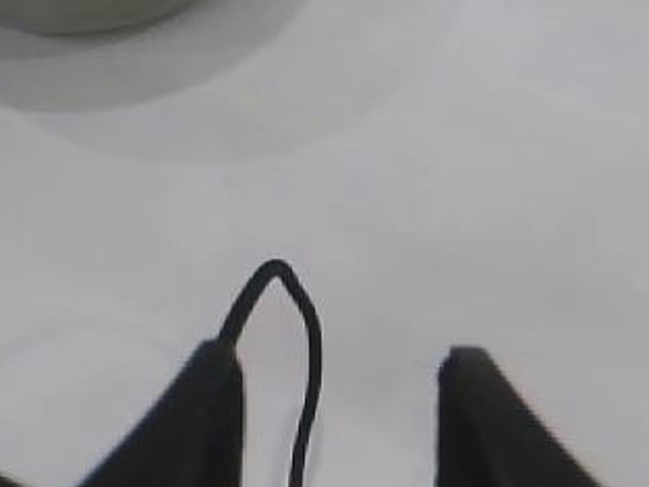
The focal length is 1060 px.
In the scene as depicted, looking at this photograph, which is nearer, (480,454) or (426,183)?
(480,454)

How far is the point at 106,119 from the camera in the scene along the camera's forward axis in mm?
315

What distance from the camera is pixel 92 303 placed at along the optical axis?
29.0cm

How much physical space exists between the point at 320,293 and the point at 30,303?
0.254ft

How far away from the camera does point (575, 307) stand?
292mm

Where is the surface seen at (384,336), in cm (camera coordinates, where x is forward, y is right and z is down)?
(28.8, 1.6, 2.5)

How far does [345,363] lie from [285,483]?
34mm

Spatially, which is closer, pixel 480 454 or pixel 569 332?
pixel 480 454

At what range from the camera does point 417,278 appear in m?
0.295

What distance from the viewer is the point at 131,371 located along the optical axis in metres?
0.282

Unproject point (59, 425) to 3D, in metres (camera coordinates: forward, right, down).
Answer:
(0.277, -0.067, 0.045)

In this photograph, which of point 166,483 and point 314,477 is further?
point 314,477

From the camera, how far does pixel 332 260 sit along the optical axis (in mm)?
297

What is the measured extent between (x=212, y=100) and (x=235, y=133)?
1.4 cm

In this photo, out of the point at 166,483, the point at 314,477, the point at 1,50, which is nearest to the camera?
the point at 166,483

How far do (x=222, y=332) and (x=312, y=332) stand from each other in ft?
0.077

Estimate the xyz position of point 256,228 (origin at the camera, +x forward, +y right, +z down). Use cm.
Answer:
(30.0, -1.9, -0.4)

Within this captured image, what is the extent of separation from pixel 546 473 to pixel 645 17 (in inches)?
10.68

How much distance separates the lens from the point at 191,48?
32.6 centimetres

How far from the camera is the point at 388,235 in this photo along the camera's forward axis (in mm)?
300

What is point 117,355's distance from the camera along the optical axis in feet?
0.933

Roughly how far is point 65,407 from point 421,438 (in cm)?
9.1

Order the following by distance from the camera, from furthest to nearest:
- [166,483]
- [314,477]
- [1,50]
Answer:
1. [1,50]
2. [314,477]
3. [166,483]
